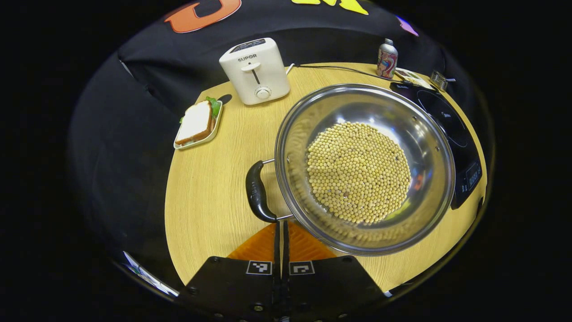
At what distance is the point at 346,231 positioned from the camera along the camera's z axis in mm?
147

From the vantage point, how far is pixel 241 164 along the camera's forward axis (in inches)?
10.04

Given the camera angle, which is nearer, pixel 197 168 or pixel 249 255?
pixel 249 255

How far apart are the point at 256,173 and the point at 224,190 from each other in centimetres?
11.2

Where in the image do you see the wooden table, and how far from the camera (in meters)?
(209, 196), 0.236 meters

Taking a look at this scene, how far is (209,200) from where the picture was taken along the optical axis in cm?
23.2

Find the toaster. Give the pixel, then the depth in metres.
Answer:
(255, 73), 0.229 metres

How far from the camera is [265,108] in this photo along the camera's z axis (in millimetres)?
314

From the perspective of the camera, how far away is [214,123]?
305 mm

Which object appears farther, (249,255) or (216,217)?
(216,217)

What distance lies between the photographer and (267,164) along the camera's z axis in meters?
0.245

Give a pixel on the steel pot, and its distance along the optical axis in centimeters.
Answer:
[365,167], 20.3 centimeters

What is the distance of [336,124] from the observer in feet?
0.786

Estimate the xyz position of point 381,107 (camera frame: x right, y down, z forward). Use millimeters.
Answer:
(167, -106, 195)

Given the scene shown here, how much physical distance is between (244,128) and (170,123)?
47.9 centimetres

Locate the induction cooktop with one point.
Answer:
(448, 129)

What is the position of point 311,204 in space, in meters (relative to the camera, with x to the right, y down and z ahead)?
(0.034, 0.066, 0.182)

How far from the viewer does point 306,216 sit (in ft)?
0.439

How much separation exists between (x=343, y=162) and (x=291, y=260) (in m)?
0.179

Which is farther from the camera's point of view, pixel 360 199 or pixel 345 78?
pixel 345 78

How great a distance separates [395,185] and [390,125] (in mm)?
121
